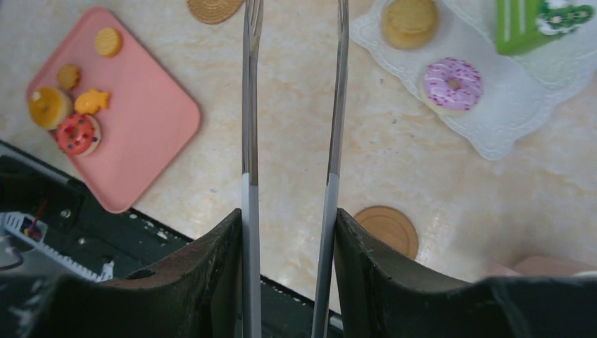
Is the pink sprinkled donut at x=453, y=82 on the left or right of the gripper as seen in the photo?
right
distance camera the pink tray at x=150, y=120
approximately 477 millimeters
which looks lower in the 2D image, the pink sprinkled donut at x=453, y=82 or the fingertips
the fingertips
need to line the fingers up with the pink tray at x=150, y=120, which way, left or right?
left
